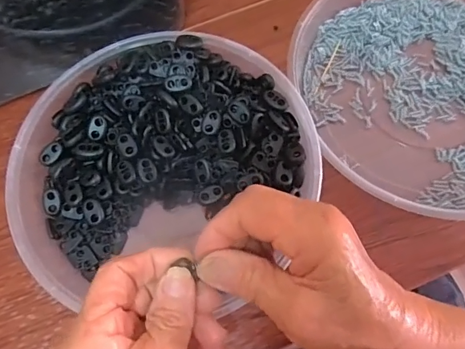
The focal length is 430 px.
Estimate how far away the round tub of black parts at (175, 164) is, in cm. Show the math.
Endpoints: (8, 229), (300, 94)
Actual size ≈ 24.8 cm
Apparent size = √((300 − 8)² + (229 − 94)²) = 322 px
Distance = focal length × actual size / apparent size = 430 × 24.8 / 322 = 33.1 cm
